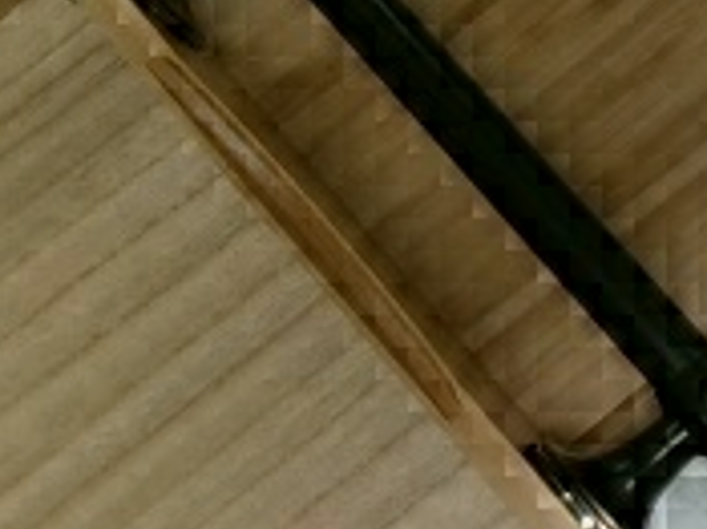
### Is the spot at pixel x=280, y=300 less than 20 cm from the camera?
no

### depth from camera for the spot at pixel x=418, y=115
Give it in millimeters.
roughly 397 mm

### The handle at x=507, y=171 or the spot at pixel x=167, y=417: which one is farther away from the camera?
the spot at pixel x=167, y=417

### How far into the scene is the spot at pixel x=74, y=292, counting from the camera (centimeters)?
roughly 48.4 cm

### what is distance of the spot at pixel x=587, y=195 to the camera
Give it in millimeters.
roughly 437 mm

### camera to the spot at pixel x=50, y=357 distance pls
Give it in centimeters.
roughly 48.4 cm

